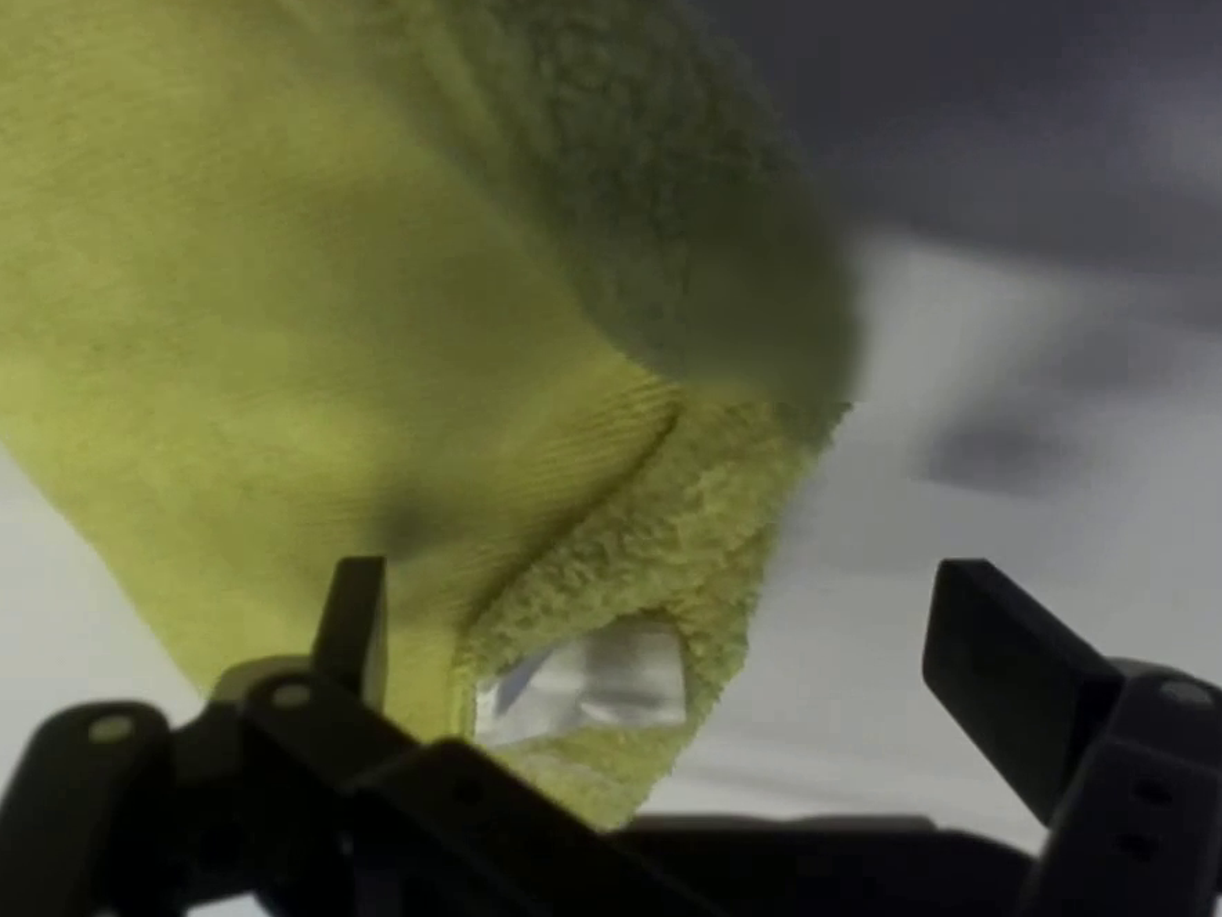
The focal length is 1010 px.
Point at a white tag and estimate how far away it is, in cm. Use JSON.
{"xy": [596, 681], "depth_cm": 17.3}
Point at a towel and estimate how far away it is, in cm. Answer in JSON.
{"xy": [162, 293], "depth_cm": 15.5}
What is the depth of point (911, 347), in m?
0.16
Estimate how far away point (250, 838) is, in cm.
11.5
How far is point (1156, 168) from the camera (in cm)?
13.9
